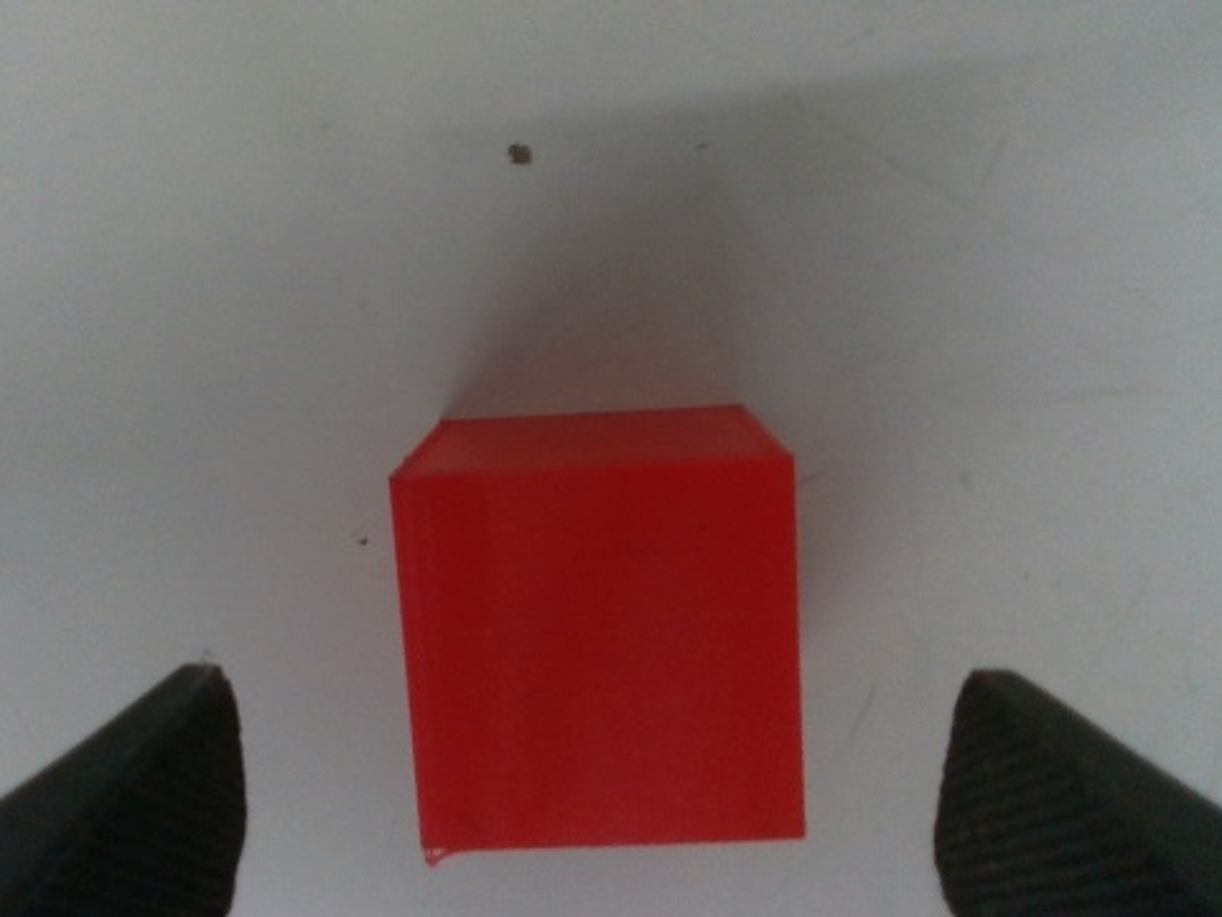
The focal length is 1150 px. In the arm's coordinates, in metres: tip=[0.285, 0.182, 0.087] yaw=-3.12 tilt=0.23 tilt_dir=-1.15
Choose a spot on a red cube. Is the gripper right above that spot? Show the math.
Red cube: pixel (594, 526)
Going straight down, the gripper lands at: (595, 688)
Gap right in the image ≈ -0.001 m
Gap up in the image ≈ 0.020 m
Image right, in the arm's axes = (cos(yaw), sin(yaw)) = (cos(-3.12), sin(-3.12)) = (-1.000, -0.022)
Image up, in the arm's axes = (-sin(yaw), cos(yaw)) = (0.022, -1.000)
Move = gap right × image right + gap up × image up = -0.001 × (-1.000, -0.022) + 0.020 × (0.022, -1.000) = (0.001, -0.020) m
New position = tip + move = (0.285, 0.182) + (0.001, -0.020) = (0.286, 0.162) m
Distance to move = √(0.001² + (-0.020)²) = 0.02002 m
Lined up (within 0.02 m)? 0.02002 ≥ 0.02, so no
